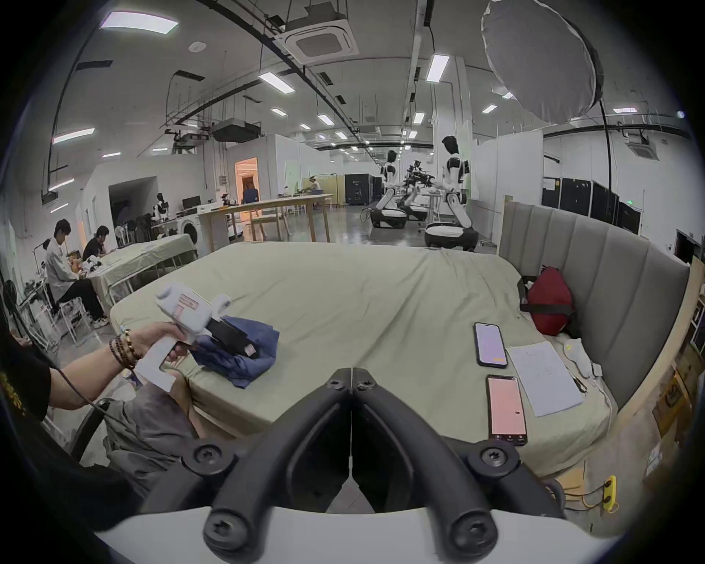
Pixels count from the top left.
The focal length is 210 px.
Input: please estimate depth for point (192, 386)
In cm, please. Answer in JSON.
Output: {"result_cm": 35.3}
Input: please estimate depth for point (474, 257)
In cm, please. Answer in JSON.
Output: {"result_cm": 102.9}
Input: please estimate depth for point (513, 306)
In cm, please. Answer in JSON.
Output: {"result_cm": 57.6}
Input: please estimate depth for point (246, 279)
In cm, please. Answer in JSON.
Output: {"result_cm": 84.9}
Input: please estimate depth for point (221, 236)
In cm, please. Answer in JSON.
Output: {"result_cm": 274.6}
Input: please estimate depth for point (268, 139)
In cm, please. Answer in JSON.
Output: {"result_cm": 582.1}
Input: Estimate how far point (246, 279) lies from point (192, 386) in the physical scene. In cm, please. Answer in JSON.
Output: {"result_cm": 56.5}
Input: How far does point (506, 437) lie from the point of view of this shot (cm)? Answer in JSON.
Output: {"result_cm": 22.2}
